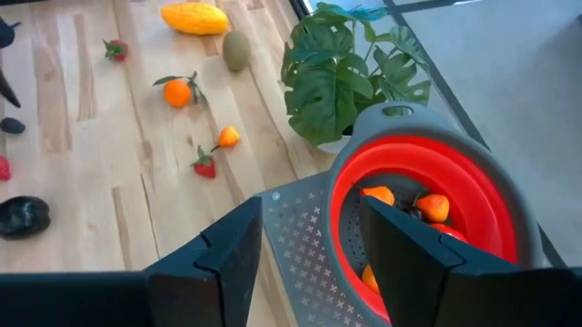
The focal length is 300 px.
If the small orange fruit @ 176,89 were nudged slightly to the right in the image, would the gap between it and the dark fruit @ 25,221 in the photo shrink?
no
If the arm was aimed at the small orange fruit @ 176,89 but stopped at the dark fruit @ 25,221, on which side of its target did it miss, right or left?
left
